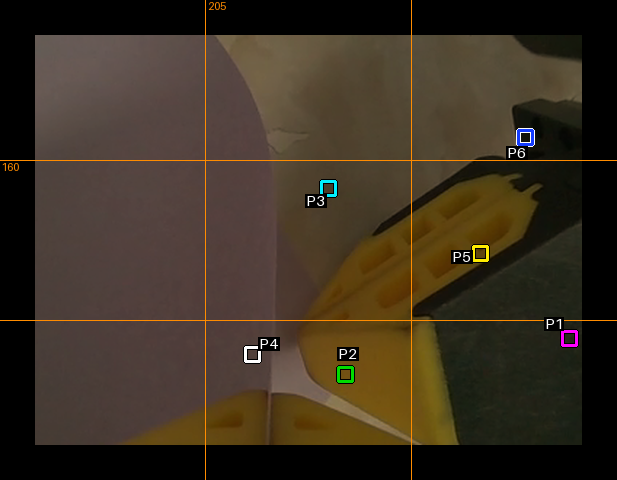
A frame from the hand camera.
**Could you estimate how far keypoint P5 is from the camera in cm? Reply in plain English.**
The z-distance from the camera to keypoint P5 is 11.8 cm.

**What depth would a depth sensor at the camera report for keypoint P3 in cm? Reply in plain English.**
Keypoint P3 is at a depth of 17.0 cm.

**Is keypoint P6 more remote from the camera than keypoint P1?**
yes

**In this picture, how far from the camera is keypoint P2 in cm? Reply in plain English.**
Keypoint P2 appears at a camera distance of 13.4 cm.

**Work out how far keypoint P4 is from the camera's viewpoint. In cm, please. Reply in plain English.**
Keypoint P4 has a depth from the camera of 14.8 cm.

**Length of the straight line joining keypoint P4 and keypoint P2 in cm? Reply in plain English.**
Taking depth into account, keypoint P4 and keypoint P2 are 2.6 cm apart.

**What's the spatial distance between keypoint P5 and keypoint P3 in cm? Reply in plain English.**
The segment joining keypoint P5 and keypoint P3 has a length of 6.2 cm.

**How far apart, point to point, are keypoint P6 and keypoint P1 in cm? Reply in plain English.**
Taking depth into account, keypoint P6 and keypoint P1 are 7.4 cm apart.

